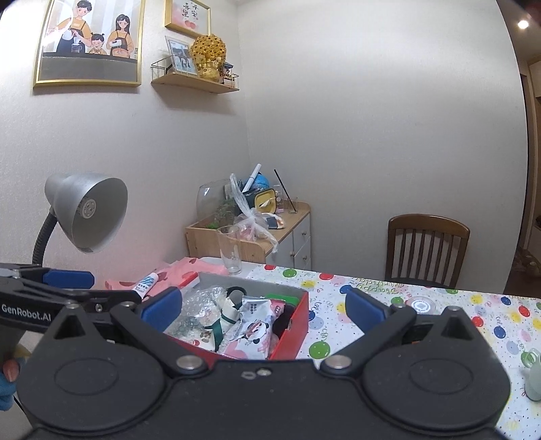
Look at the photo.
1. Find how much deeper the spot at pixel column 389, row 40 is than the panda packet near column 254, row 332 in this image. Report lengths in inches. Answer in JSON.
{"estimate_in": 19.0}
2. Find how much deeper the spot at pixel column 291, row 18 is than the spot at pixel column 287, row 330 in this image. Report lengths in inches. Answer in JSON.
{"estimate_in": 24.4}
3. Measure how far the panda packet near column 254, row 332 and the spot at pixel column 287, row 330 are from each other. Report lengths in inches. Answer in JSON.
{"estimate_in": 2.1}
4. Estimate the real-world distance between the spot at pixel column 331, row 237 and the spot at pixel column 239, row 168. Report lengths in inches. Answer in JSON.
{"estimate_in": 24.1}
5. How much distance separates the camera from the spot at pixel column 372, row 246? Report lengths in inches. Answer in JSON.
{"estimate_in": 49.1}
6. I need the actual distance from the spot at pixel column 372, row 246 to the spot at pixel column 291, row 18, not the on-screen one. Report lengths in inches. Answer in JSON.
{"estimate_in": 52.2}
